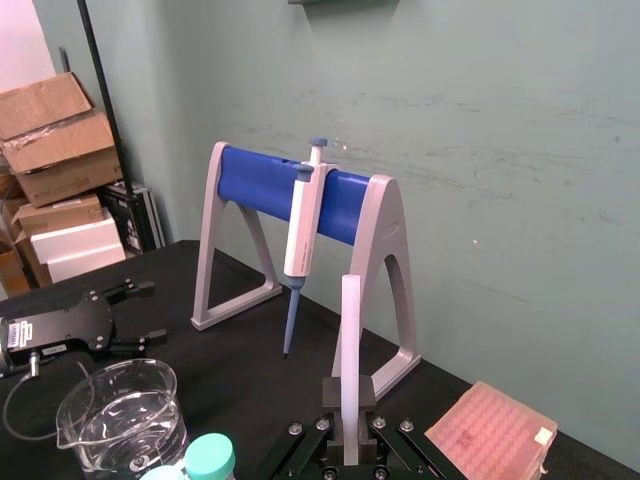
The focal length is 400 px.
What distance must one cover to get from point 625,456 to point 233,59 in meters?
1.190

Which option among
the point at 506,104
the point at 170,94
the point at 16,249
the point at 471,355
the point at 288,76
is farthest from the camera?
the point at 16,249

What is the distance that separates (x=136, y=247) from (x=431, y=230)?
4.674ft

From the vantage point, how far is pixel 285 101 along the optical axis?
37.35 inches

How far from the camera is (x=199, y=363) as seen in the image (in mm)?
542

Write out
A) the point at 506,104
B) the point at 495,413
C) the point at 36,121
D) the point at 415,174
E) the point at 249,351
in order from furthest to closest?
1. the point at 36,121
2. the point at 415,174
3. the point at 506,104
4. the point at 249,351
5. the point at 495,413

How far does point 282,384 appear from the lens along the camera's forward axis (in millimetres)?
502

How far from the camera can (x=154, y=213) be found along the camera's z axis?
5.626ft

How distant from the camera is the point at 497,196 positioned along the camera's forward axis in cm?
66.8

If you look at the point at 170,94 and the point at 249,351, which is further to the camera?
the point at 170,94

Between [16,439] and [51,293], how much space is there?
1.162 ft

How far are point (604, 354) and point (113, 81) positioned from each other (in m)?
1.857

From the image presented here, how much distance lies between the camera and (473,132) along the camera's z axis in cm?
66.0

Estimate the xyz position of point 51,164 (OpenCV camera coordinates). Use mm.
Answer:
(-1089, -327, 1559)

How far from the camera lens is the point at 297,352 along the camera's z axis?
0.554 m

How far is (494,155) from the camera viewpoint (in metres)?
0.648

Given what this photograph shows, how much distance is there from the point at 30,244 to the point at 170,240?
553mm

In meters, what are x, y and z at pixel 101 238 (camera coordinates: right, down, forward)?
(-0.941, -0.033, 1.657)

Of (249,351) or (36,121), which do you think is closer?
(249,351)

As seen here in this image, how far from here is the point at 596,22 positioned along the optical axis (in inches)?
19.86

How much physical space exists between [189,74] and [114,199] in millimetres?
776

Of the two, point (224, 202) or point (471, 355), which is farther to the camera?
point (471, 355)

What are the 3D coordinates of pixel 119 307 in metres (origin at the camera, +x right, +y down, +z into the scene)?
(-0.351, 0.105, 0.673)
